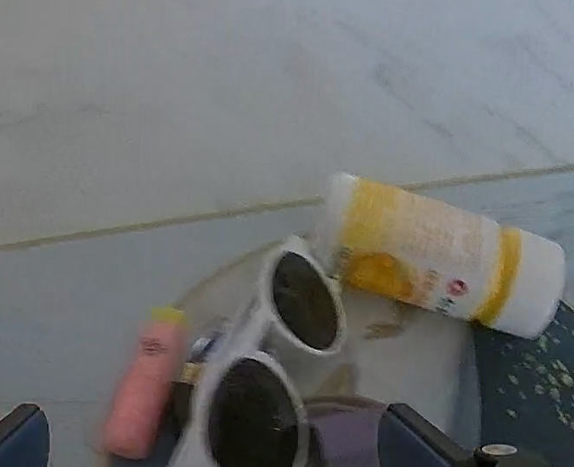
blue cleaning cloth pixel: Not in the image
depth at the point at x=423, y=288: 262 millimeters
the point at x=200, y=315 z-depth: 263 millimeters
